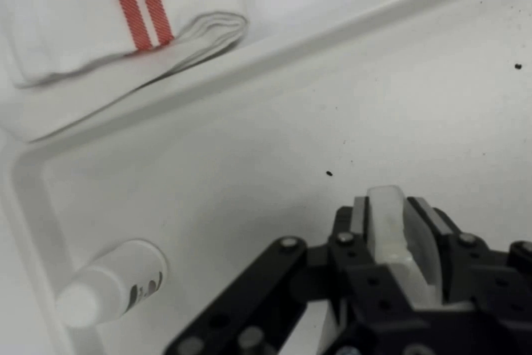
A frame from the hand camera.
(1) Can the hand, opened 1.6 cm, get around the small white bottle near column 119, row 281?
(a) Yes (b) No
Solution: b
(2) Measure the small white bottle near column 119, row 281 for me, longest side.
(a) 4.6 cm (b) 7.7 cm
Solution: b
(3) Calculate the distance from the small white bottle near column 119, row 281 to the folded towel near column 83, row 44.
(a) 15.2 cm (b) 9.8 cm
Solution: a
(4) Depth of the small white bottle near column 119, row 281 from the viewer?
(a) 47.7 cm (b) 192.1 cm (c) 23.7 cm (d) 95.7 cm
Solution: c
